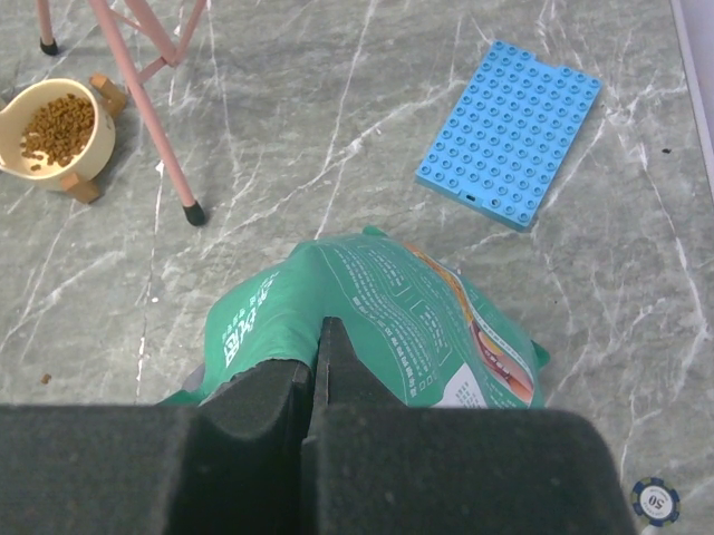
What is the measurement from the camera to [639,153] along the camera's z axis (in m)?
0.528

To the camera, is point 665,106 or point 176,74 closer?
point 665,106

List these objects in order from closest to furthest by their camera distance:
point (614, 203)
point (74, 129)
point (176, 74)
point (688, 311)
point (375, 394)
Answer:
1. point (375, 394)
2. point (688, 311)
3. point (614, 203)
4. point (74, 129)
5. point (176, 74)

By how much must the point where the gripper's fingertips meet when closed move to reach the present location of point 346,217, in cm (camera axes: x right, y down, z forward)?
(-0.1, -7.3, 38.4)

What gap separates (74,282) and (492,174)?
0.479 m

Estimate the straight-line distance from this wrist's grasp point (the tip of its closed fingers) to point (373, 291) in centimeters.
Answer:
3.4

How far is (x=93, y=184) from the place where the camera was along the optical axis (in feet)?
1.814

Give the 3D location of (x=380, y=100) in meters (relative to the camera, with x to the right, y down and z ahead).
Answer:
(0.027, -0.195, 0.567)

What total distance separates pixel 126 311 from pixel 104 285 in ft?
0.139

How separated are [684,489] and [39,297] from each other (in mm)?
685

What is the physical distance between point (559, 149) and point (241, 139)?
0.355m

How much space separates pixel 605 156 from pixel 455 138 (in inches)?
6.41

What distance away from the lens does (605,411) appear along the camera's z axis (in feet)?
1.521

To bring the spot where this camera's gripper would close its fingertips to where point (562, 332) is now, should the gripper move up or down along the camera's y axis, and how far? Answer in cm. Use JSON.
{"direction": "down", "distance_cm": 4.6}

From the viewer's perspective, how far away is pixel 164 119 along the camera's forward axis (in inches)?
23.02

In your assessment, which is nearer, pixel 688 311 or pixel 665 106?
pixel 688 311

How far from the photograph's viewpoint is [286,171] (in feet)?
1.817

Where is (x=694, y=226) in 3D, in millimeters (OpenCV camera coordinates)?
(344, -42, 503)

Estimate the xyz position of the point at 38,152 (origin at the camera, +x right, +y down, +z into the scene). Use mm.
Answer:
(-379, -137, 556)

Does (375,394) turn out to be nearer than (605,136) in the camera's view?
Yes

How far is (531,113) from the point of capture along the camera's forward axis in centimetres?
52.6

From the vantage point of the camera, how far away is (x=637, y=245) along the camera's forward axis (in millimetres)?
502

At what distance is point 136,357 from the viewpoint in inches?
20.08

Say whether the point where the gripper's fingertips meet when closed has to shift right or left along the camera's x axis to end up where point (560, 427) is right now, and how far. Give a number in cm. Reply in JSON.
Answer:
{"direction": "right", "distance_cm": 2.5}

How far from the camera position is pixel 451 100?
56.0 cm

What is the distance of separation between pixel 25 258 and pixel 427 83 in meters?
0.517

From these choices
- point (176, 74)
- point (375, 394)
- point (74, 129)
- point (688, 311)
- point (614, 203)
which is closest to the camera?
point (375, 394)
